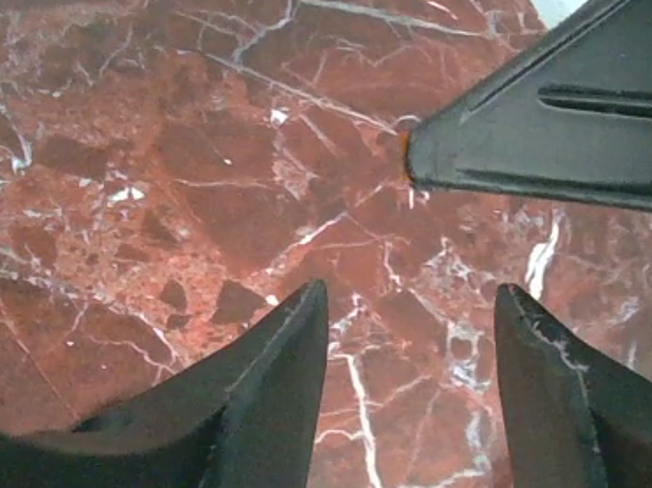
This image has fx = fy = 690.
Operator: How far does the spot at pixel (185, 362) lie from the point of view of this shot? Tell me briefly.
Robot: Looks like 34.0 cm.
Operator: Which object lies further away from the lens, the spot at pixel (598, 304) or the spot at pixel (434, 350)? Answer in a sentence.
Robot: The spot at pixel (598, 304) is more distant.
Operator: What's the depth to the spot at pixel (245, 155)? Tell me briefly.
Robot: Approximately 40.1 cm.
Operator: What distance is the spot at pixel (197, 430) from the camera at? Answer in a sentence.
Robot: The spot at pixel (197, 430) sits about 7.7 cm away.
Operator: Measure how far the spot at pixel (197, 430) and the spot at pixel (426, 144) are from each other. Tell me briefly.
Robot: Roughly 9.4 cm in a straight line.
